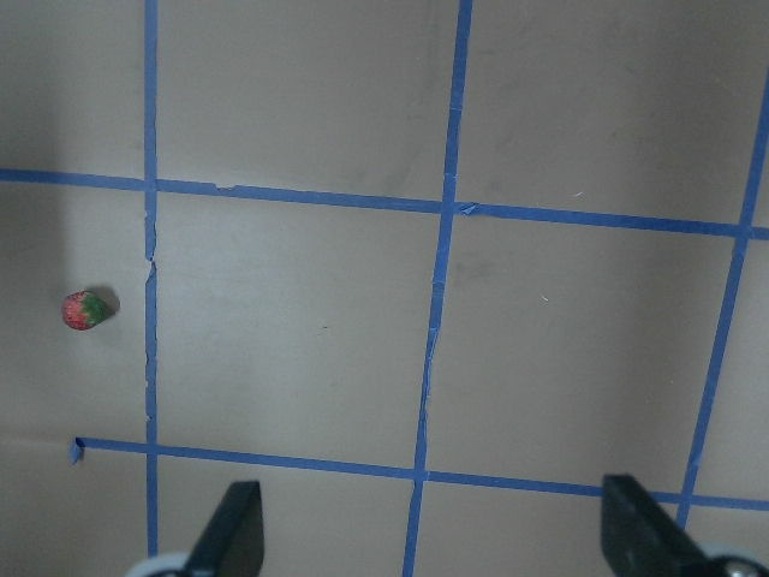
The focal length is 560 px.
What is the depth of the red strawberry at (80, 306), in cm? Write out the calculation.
Actual size ≈ 3.0 cm
Opposite edges: (73, 294), (93, 326)
Apparent size = √((93 − 73)² + (326 − 294)²) = 38 px
Depth = focal length × actual size / apparent size = 560 × 3.0 / 38 = 44.2 cm
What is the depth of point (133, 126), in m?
0.451
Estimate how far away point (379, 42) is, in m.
0.430
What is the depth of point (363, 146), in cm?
44.6
